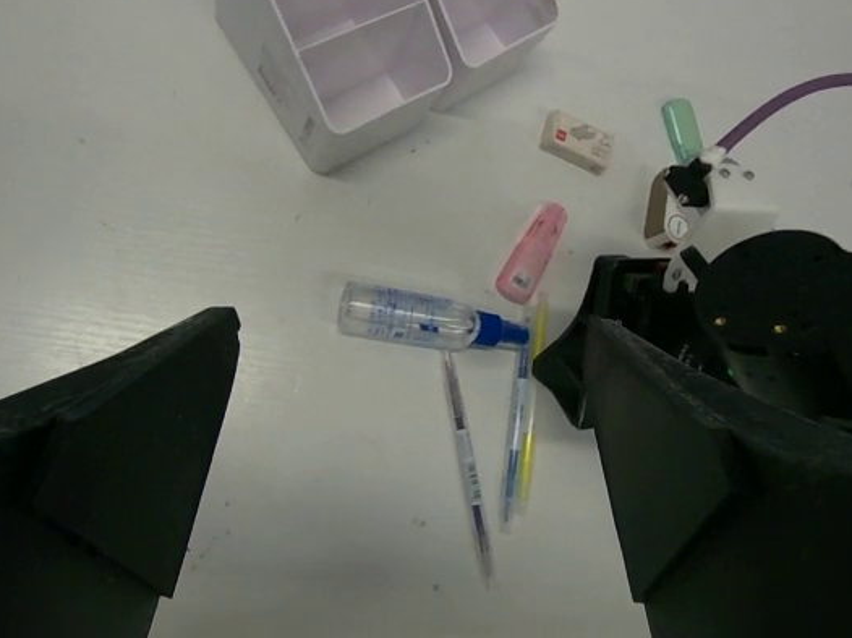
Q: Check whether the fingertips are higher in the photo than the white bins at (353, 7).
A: No.
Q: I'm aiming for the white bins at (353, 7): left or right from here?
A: Left.
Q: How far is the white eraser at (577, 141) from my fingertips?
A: Approx. 38.1 cm.
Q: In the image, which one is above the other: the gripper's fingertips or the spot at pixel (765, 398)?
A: The gripper's fingertips.
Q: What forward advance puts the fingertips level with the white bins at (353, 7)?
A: Approx. 33.9 cm.
